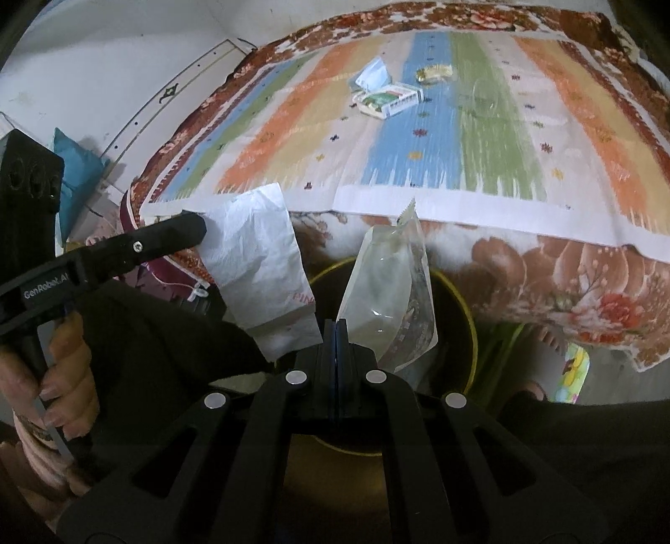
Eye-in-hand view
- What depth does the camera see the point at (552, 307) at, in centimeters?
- 23.9 cm
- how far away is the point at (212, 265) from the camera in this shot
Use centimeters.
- 13.7 cm
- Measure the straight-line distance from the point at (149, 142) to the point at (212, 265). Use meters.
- 1.171 m
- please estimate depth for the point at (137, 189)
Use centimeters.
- 68.6 cm
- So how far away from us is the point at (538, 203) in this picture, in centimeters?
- 20.6 cm
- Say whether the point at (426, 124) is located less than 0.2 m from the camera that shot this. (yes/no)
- No
